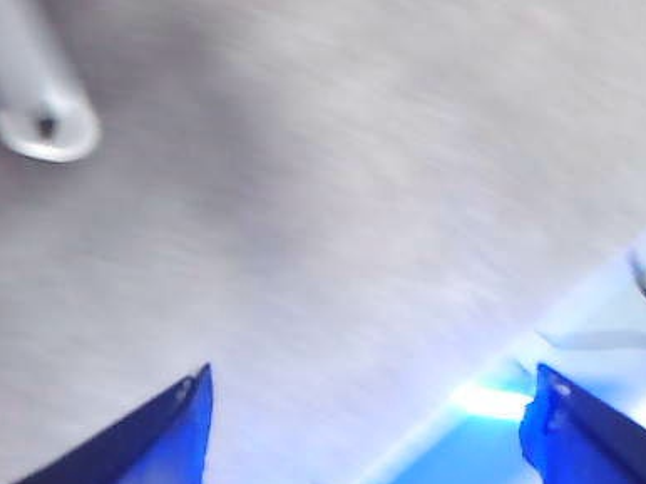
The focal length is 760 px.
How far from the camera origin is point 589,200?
280 mm

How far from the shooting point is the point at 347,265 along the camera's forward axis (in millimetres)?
248

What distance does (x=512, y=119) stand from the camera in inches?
10.65

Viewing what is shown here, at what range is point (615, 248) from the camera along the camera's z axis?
28.3 cm

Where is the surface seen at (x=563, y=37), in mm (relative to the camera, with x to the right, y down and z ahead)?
(90, -76, 279)

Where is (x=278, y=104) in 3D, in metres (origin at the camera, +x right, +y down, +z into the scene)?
(-0.014, -0.044, 0.243)

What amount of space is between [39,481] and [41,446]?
0.154 meters

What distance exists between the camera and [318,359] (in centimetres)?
24.3

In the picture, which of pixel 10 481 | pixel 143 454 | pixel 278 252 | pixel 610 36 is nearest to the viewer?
pixel 143 454

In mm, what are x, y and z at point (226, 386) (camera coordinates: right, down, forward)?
(-29, 44, 234)

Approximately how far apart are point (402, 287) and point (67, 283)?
0.104 m

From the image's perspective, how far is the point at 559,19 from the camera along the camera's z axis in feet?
0.914

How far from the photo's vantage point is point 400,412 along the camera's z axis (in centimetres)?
25.2

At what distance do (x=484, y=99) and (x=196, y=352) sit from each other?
0.433 feet

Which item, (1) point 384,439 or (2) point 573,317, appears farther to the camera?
(2) point 573,317

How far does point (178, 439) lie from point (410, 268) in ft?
0.547

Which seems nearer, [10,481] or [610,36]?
[10,481]

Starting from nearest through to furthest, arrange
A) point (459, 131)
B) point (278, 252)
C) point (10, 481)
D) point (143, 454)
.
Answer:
1. point (143, 454)
2. point (10, 481)
3. point (278, 252)
4. point (459, 131)

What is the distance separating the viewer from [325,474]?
0.242 meters

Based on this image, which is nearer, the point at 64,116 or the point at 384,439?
the point at 64,116

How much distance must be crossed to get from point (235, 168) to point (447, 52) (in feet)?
0.285

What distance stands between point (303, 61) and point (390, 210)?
56 millimetres

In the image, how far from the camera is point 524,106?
0.272 metres
